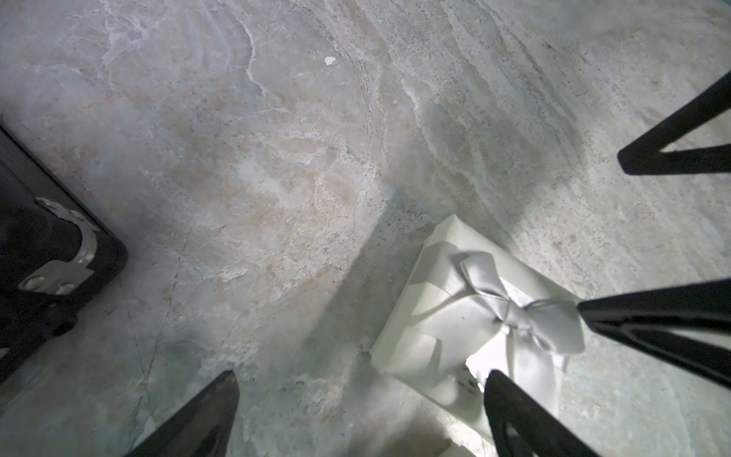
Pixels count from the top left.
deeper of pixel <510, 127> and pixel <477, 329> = pixel <510, 127>
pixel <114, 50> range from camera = 18.3 centimetres
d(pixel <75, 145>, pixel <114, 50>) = 7.4 centimetres
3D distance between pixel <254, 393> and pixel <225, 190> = 11.2 centimetres
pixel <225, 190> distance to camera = 16.2 centimetres
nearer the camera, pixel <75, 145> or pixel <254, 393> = pixel <254, 393>
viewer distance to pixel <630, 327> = 8.7 centimetres
